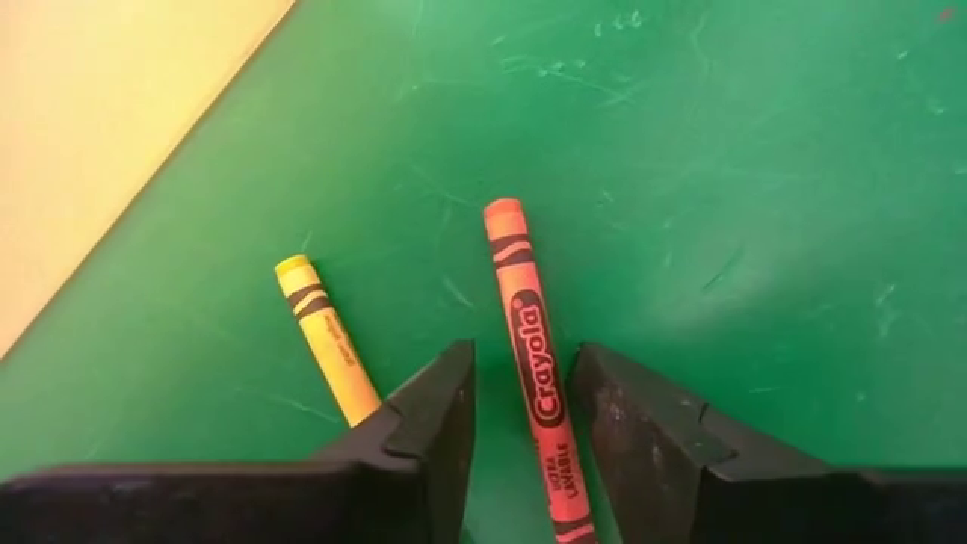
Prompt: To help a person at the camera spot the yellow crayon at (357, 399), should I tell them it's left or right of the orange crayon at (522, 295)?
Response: Left.

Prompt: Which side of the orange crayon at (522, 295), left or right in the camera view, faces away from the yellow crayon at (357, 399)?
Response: Right.

